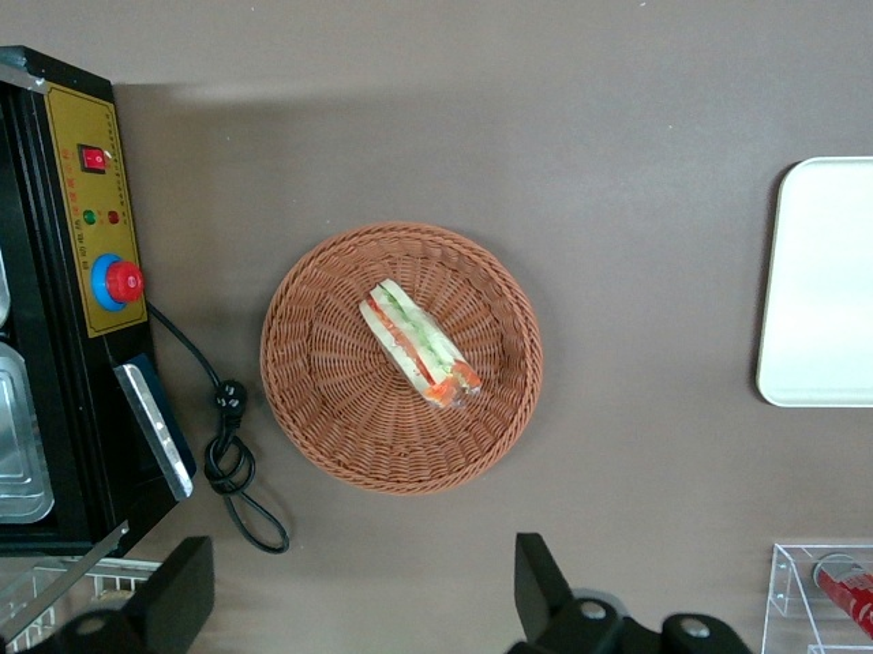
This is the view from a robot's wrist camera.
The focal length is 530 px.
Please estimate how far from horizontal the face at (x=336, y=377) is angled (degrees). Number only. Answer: 1
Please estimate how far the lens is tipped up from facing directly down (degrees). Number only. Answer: 11
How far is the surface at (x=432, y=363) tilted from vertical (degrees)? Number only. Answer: 49
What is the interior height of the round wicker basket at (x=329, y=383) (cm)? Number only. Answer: 4.2
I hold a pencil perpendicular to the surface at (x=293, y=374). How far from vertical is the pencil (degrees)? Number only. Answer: 56
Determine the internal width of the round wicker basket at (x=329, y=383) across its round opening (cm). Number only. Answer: 27.3
